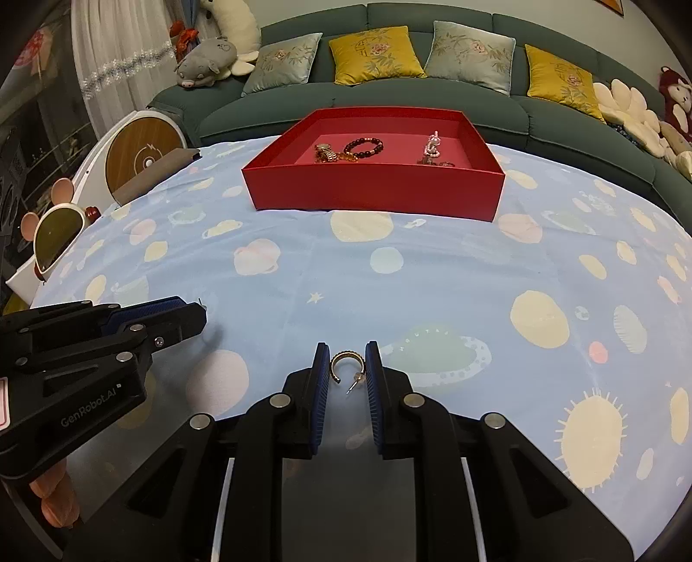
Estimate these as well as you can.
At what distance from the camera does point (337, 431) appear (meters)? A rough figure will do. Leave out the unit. 0.12
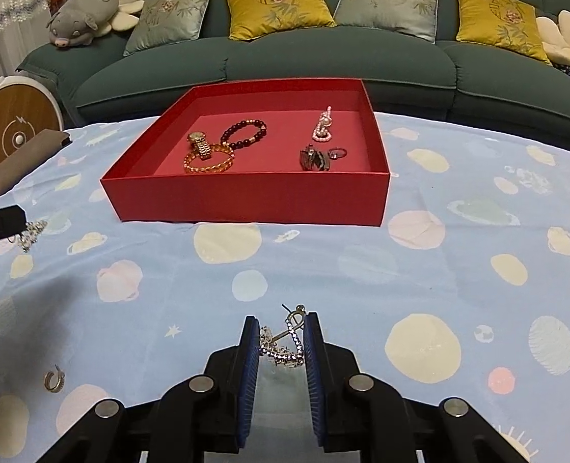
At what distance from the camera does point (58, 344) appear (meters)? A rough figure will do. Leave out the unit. 0.18
